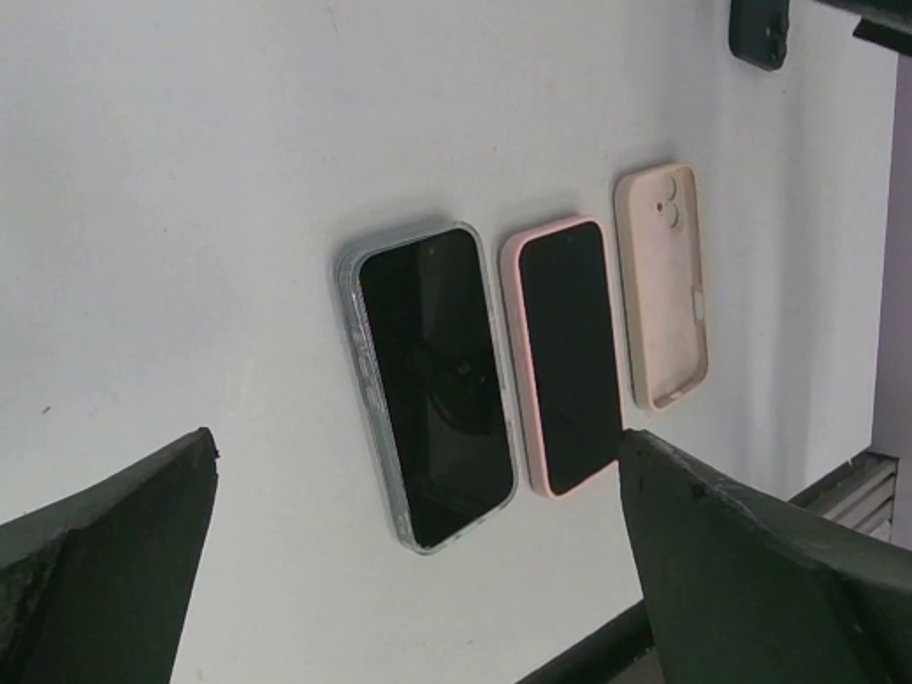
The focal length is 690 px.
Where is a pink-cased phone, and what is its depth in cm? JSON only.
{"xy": [512, 250], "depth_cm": 34.4}
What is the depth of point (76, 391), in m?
0.23
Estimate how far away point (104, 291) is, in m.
0.23
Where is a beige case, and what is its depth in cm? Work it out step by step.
Location: (656, 201)
Opposite edges: (653, 169), (673, 402)
Size in the image = sqrt((673 - 653)^2 + (402 - 169)^2) = 234 px
Physical size: about 15.5 cm
Distance = focal length * physical size / size in the image = 690 * 15.5 / 234 = 45.7 cm
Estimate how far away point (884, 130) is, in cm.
66.6
